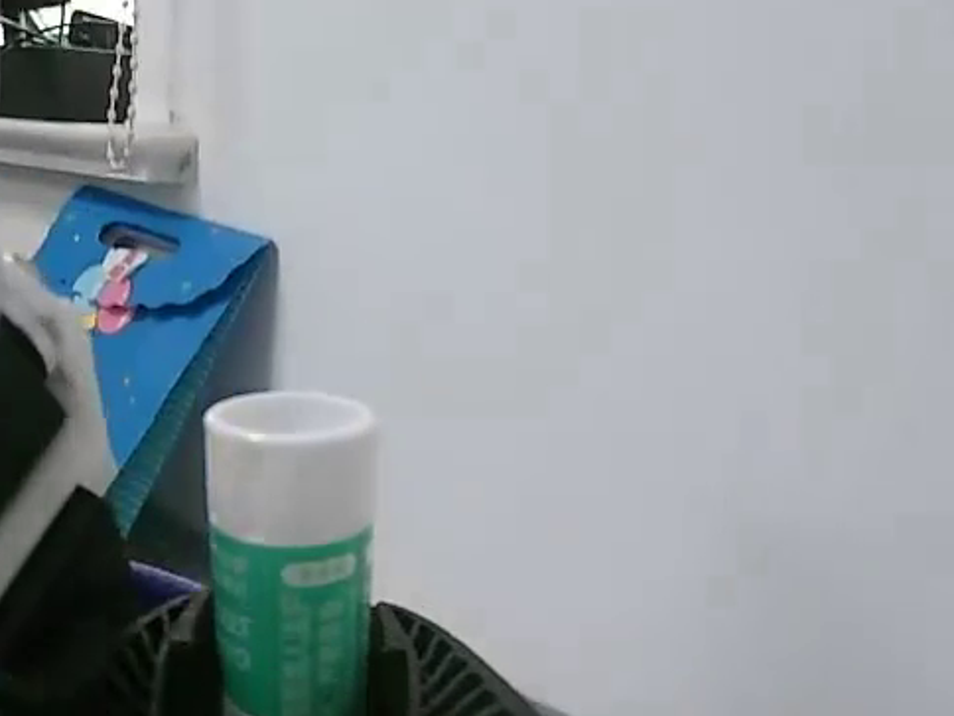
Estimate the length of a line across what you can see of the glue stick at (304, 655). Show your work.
True size ≈ 1.8 cm
Endpoints: (221, 658), (367, 653)
Size in pixels = √((367 - 221)² + (658 - 653)²) = 146 px
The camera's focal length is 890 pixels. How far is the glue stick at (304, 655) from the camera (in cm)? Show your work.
Distance from the camera = focal length × true size / size in pixels = 890 × 1.8 / 146 = 11.0 cm
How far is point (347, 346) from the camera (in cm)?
51.3
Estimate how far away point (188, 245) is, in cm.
54.5
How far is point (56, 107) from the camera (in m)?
0.650
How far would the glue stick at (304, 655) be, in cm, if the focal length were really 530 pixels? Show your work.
Distance from the camera = focal length × true size / size in pixels = 530 × 1.8 / 146 = 6.5 cm
